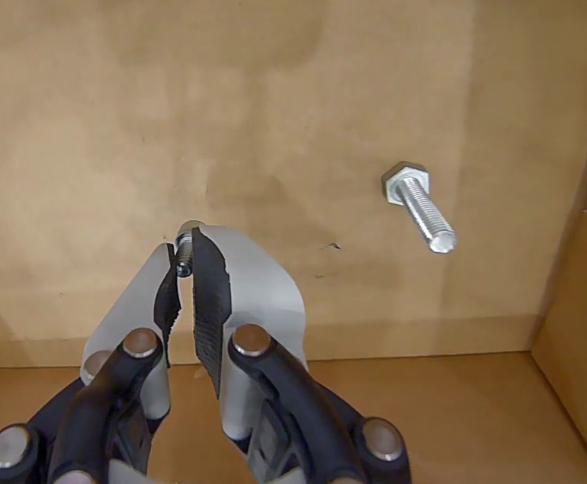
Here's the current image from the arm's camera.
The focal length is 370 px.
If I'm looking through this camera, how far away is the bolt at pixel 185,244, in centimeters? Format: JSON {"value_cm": 12.7}
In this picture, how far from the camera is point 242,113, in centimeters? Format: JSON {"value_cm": 12.1}
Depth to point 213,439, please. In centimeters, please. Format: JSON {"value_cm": 15.4}
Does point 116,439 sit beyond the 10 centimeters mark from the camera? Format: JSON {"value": false}
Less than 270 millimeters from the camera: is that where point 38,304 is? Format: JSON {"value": true}
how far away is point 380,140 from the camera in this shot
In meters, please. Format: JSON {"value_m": 0.128}
